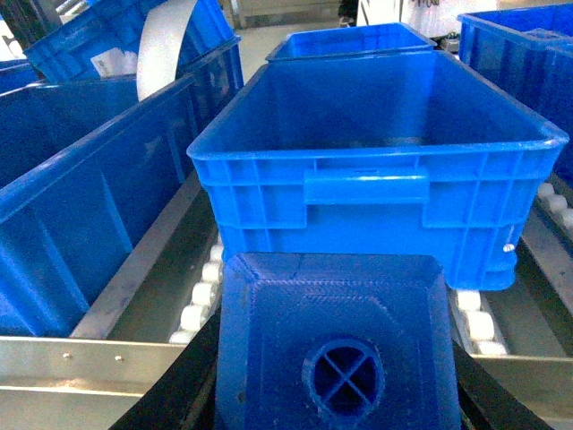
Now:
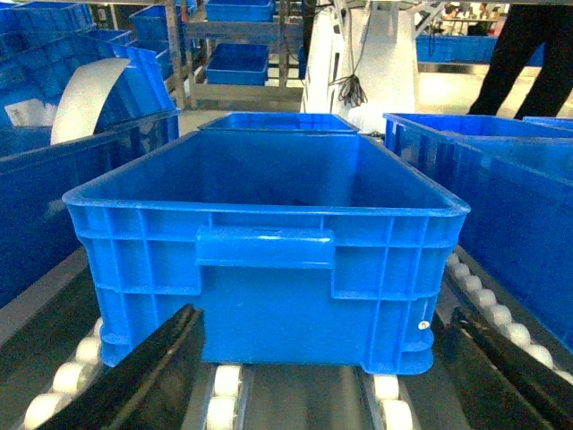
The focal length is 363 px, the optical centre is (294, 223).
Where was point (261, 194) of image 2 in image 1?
[333, 123]
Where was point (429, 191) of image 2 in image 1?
[521, 118]
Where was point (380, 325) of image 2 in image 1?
[467, 249]
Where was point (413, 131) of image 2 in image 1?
[494, 35]
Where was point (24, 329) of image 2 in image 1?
[160, 258]
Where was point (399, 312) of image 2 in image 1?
[486, 237]
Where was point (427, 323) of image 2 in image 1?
[512, 246]
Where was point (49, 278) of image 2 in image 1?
[165, 215]
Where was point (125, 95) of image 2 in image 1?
[192, 32]
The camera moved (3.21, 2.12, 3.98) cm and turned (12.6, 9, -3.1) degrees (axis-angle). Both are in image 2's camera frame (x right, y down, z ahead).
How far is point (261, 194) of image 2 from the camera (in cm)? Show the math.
In image 1: (333, 123)
Lens distortion: small
With the camera's turn undone = (333, 123) rotated by (-12.6, -9, 3.1) degrees = (278, 206)
Shift in x = 278 − 261 = 17 px
Pixels from centre = 278 − 294 = -16 px
Depth = (focal length × move right − pixels from centre × move ahead) ÷ shift = (363 × 3.21 − (-16) × 3.98) ÷ 17 = (1165.23 − (-63.68)) ÷ 17 = 1228.91 ÷ 17 = 72.3 cm
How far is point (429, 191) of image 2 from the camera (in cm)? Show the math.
In image 1: (521, 118)
Lens distortion: small
With the camera's turn undone = (521, 118) rotated by (-12.6, -9, 3.1) degrees = (445, 215)
Shift in y = 215 − 191 = 24 px
Pixels from centre = 215 − 223 = -8 px
Depth = (focal length × move down − pixels from centre × move ahead) ÷ shift = (363 × 2.12 − (-8) × 3.98) ÷ 24 = (769.56 − (-31.84)) ÷ 24 = 801.4 ÷ 24 = 33.4 cm
